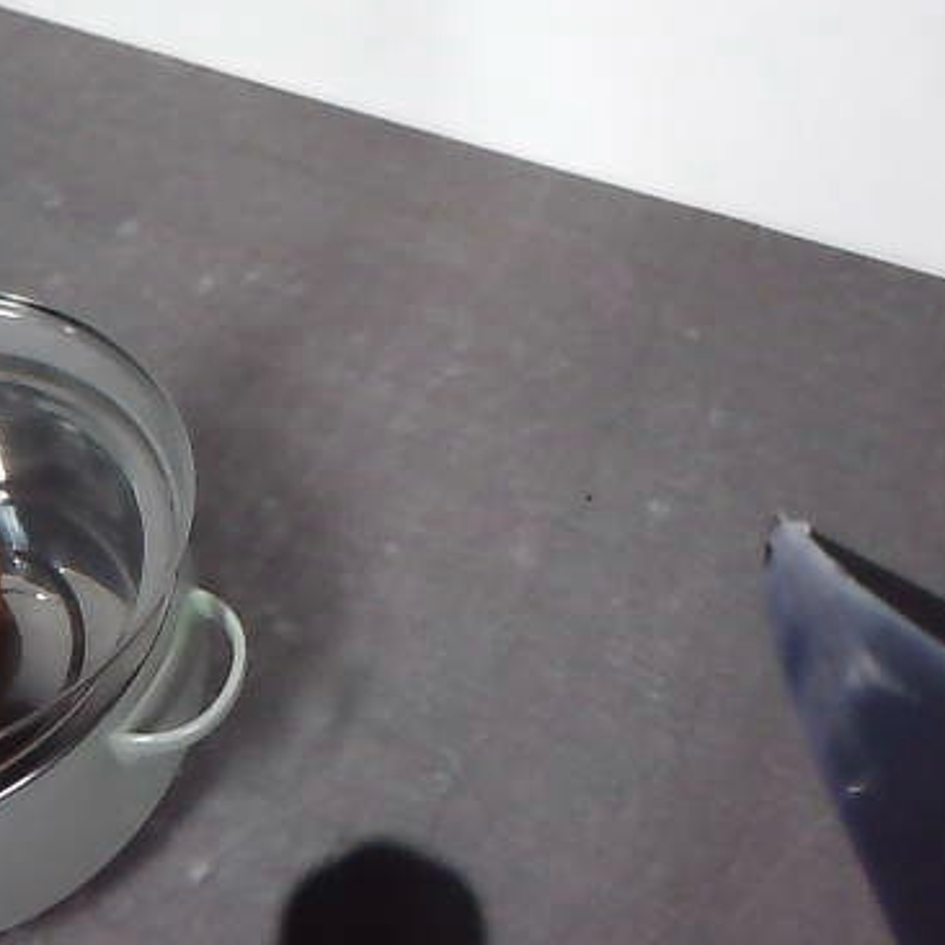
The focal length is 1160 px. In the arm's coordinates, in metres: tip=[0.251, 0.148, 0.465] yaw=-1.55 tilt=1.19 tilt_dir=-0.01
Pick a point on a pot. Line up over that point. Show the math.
Pot: pixel (122, 737)
Going straight down, the gripper lands: below the picture
Error right in the picture ≈ -0.067 m
Error up in the picture ≈ 0.140 m
Picture right, in the arm's axes = (cos(yaw), sin(yaw)) = (cos(-1.55), sin(-1.55)) = (0.021, -1.000)
Picture up, in the arm's axes = (-sin(yaw), cos(yaw)) = (1.000, 0.021)
Move = error right · picture right + error up · picture up = -0.067 · (0.021, -1.000) + 0.140 · (1.000, 0.021) = (0.139, 0.070) m
Target = tip + move = (0.251, 0.148) + (0.139, 0.070) = (0.390, 0.218) m
Length of the move = √(0.139² + 0.070²) = 0.156 m
Already lined up (within 0.02 m)? 0.156 ≥ 0.02, so no
